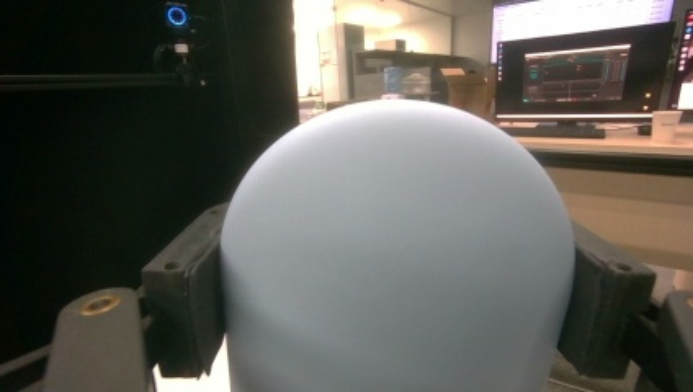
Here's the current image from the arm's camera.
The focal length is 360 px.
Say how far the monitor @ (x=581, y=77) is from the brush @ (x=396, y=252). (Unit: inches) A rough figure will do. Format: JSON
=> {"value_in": 72}
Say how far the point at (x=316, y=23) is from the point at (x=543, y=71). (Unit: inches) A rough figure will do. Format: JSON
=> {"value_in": 146}
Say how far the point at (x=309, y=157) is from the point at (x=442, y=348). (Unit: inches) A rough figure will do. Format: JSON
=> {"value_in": 2}
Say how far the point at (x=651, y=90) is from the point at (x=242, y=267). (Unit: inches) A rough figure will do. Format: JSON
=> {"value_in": 74}
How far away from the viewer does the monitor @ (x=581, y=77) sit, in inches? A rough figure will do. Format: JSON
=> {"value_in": 60}
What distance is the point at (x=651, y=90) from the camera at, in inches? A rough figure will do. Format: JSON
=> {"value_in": 56}
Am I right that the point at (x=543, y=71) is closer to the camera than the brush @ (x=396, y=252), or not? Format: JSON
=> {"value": false}
